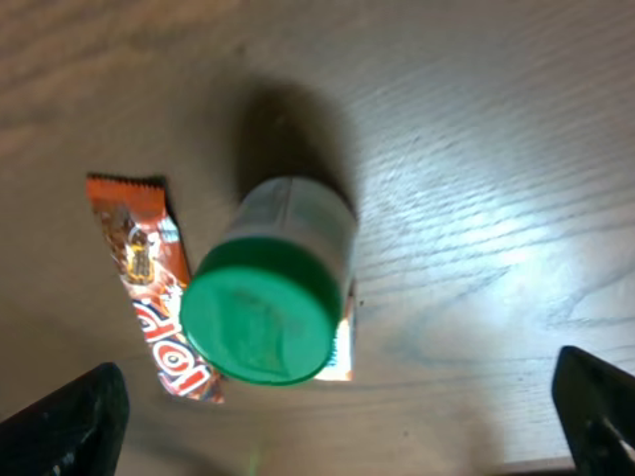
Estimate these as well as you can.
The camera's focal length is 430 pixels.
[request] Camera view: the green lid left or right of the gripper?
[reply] That's left.
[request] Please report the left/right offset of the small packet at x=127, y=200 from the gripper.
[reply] 11.7 centimeters to the left or so.
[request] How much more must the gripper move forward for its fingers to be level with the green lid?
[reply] About 6.9 centimeters.
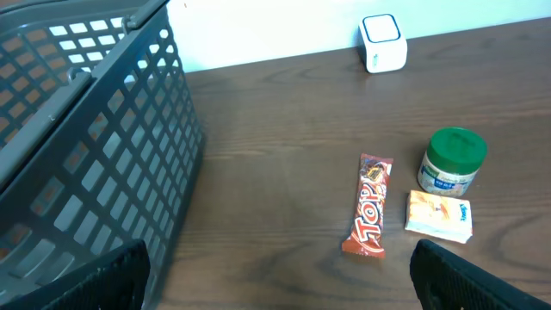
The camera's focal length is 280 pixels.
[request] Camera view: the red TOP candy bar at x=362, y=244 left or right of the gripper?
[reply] That's right.
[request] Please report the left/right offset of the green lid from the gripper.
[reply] 23.3 centimeters to the right or so.
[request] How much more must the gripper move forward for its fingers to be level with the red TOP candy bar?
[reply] About 20.5 centimeters.
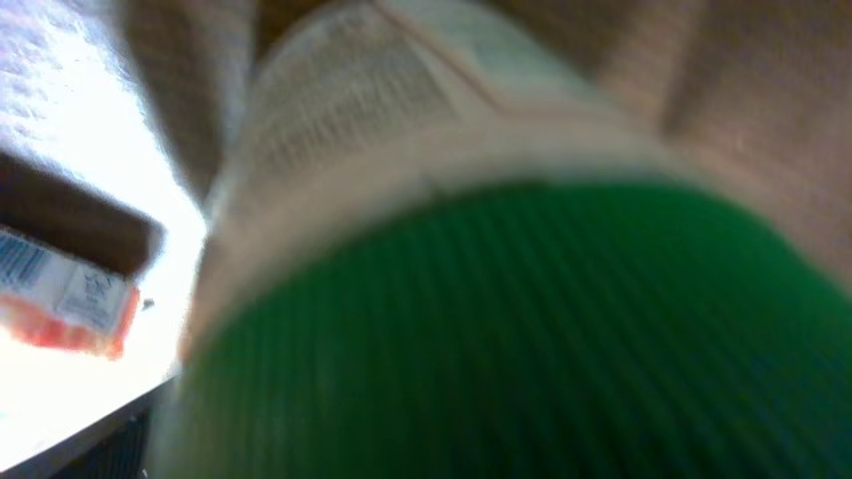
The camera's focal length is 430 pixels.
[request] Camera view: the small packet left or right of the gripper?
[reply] That's left.
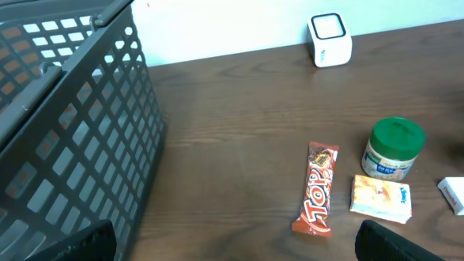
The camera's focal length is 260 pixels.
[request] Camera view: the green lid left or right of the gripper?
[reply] That's right.
